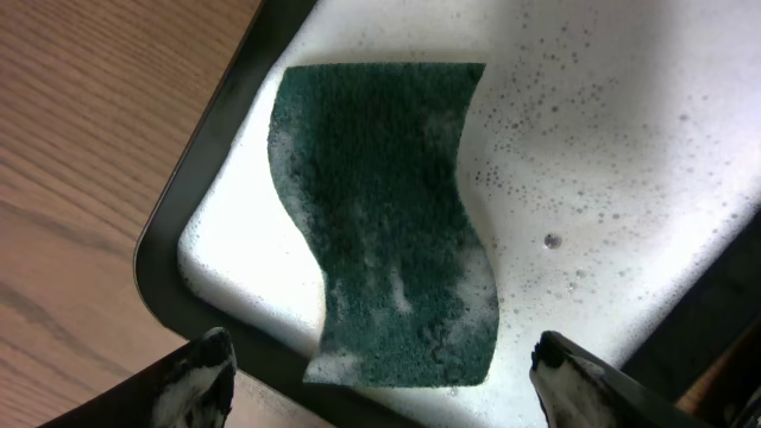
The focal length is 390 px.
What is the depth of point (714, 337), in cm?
16.6
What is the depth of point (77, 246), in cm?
18.4
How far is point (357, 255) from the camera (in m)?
0.151
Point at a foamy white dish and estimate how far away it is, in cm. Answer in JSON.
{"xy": [618, 142], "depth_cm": 15.3}
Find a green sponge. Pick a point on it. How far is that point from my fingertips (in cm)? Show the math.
Where the fingertips would meet: at (378, 351), depth ≈ 9.5 cm
Green sponge: at (387, 226), depth ≈ 14.8 cm
Forward = object depth - fingertip depth = 14.8 - 9.5 = 5.3 cm
Right of the fingertips ≈ 0.3 cm
Down from the fingertips ≈ -2.9 cm
Total distance = sqrt(forward^2 + right^2 + down^2) = sqrt(5.3^2 + 0.3^2 + (-2.9)^2) = 6.0 cm
